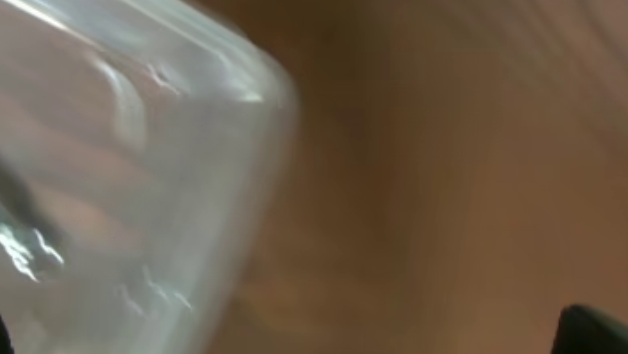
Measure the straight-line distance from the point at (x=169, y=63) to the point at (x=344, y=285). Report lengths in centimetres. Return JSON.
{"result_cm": 15.9}

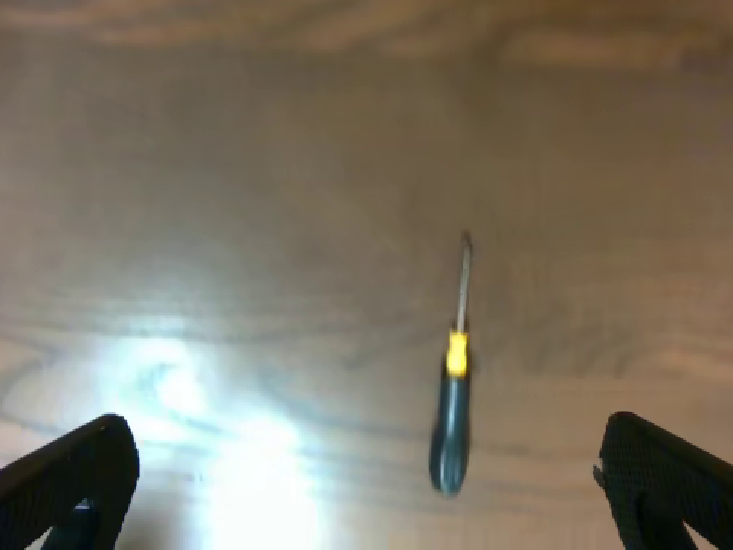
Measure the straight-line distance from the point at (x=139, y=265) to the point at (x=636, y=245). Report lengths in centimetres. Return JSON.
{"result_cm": 28.6}

